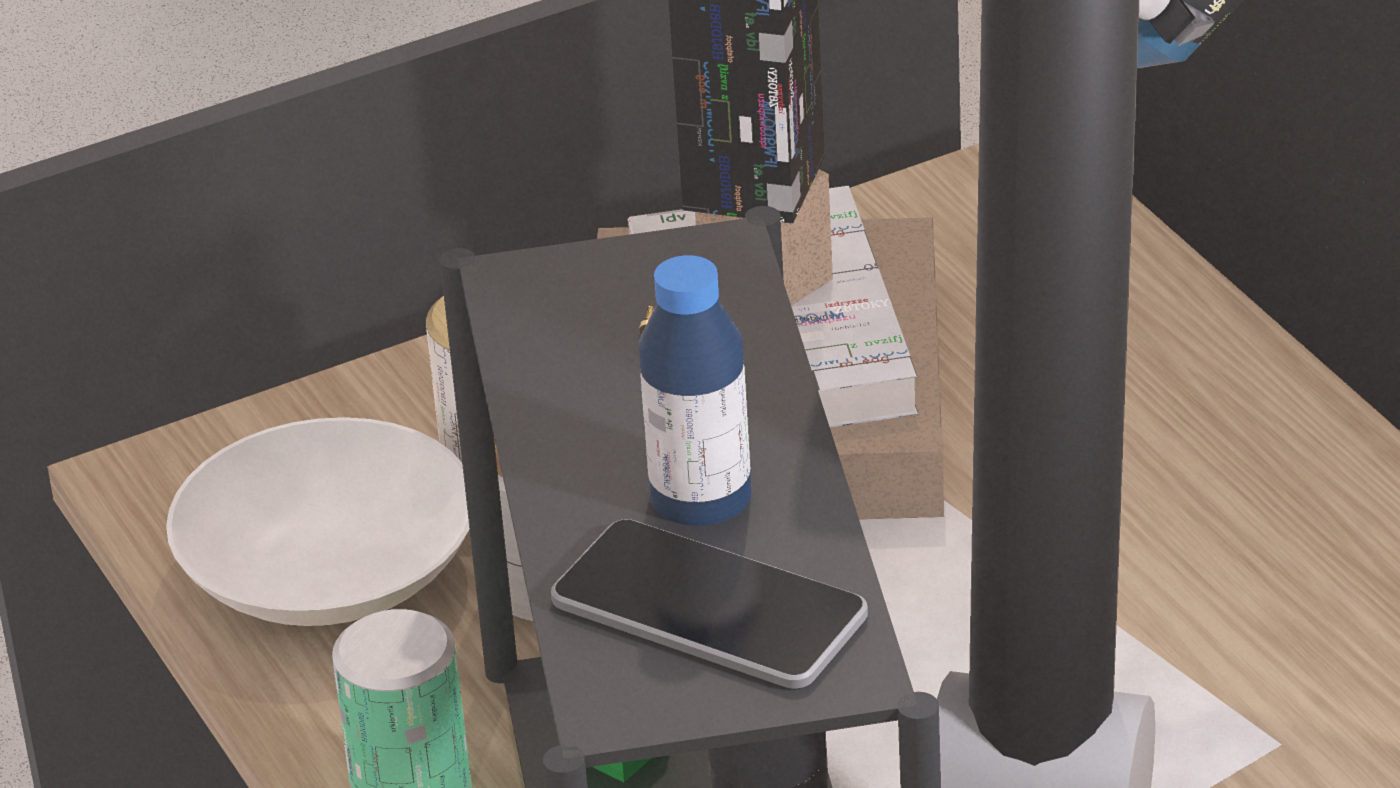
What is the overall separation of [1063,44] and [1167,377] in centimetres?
73.8

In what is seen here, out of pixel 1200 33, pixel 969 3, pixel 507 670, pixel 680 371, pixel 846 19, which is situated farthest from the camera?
pixel 969 3

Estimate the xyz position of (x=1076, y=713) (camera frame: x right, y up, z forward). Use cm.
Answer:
(18.5, -15.7, 211.2)

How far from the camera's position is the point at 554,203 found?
9.529 ft

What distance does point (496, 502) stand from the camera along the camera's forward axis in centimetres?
238.0

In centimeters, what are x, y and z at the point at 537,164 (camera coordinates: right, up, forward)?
(-10.9, 15.4, 288.0)

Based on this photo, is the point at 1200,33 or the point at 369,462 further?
the point at 369,462

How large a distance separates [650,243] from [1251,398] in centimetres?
50.7

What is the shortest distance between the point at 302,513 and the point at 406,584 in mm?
145

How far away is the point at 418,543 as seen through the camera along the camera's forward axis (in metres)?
2.548

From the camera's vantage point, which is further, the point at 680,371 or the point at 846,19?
the point at 846,19

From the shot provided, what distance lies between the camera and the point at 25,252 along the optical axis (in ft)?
8.922

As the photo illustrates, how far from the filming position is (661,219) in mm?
2679

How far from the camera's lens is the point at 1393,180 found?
2.629 m

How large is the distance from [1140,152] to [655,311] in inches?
36.95

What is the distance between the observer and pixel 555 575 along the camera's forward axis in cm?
206.9

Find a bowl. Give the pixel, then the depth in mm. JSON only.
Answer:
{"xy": [320, 520], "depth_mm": 2576}

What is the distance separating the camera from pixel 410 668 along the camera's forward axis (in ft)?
7.481
